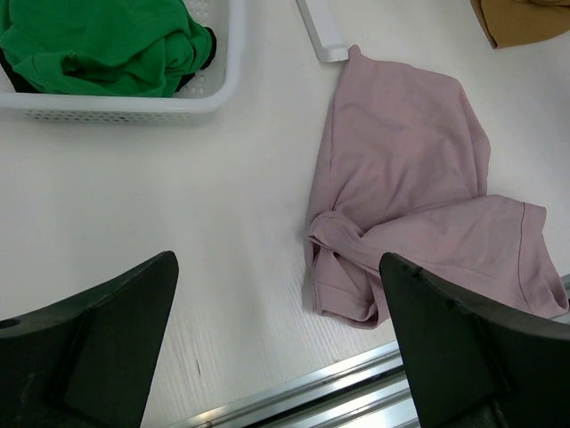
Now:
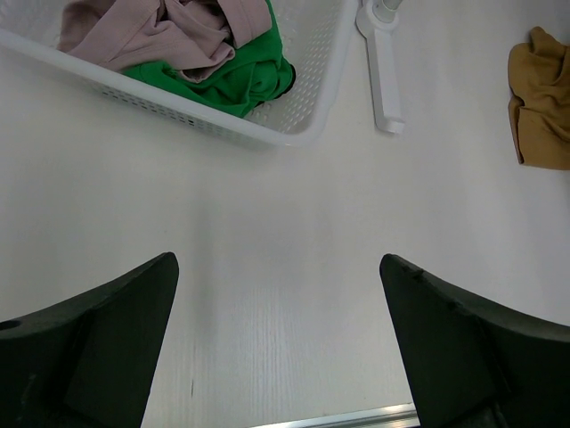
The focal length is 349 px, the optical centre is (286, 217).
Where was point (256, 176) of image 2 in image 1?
[207, 151]
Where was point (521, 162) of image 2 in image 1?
[494, 47]
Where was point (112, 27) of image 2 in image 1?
out of view
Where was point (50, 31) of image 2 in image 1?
out of view
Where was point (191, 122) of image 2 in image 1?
[123, 119]
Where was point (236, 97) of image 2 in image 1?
[154, 79]
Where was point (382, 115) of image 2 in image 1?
[321, 47]
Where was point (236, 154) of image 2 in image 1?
[181, 135]
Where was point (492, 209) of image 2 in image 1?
[472, 106]
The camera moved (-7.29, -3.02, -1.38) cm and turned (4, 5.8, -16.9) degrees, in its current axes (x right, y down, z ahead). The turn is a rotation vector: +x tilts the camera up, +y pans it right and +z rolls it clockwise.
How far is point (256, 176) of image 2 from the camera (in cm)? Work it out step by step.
In image 1: (207, 151)
Lens distortion: small
Corrected for the turn = (207, 151) rotated by (-4, -5.8, 16.9) degrees = (190, 149)
Parallax in x = 190 - 256 = -66 px
Pixels from centre = 190 - 286 = -96 px
Depth = (focal length * move right - pixels from centre * move ahead) / parallax = (349 * (-7.29) - (-96) * (-1.38)) / (-66) = (-2544.21 - 132.48) / (-66) = -2676.69 / (-66) = 40.6 cm
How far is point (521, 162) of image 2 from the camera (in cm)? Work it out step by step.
In image 1: (494, 47)
Lens distortion: small
Corrected for the turn = (494, 47) rotated by (-4, -5.8, 16.9) degrees = (478, 141)
Parallax in x = 478 - 521 = -43 px
Pixels from centre = 478 - 286 = 192 px
Depth = (focal length * move right - pixels from centre * move ahead) / parallax = (349 * (-7.29) - 192 * (-1.38)) / (-43) = (-2544.21 - (-264.96)) / (-43) = -2279.25 / (-43) = 53.0 cm
